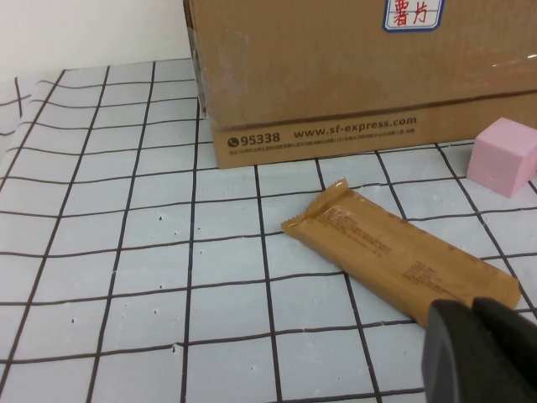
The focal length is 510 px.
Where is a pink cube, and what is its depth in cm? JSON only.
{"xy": [503, 154], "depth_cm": 34.6}
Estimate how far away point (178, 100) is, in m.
0.498
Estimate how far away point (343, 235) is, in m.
0.319
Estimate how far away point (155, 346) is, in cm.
28.4
